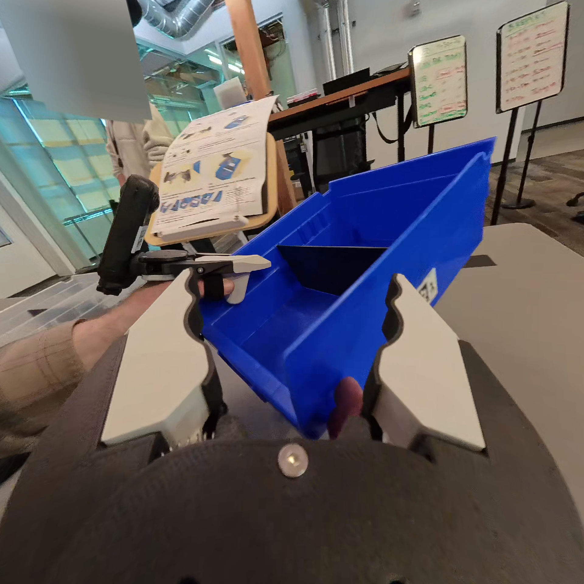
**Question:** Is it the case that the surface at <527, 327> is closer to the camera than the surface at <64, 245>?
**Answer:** yes

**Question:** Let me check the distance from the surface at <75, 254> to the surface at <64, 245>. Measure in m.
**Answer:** 0.23

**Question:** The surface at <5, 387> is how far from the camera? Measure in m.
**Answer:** 0.22

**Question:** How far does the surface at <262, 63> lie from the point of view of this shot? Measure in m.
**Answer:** 2.27

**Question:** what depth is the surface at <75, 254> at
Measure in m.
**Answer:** 4.54

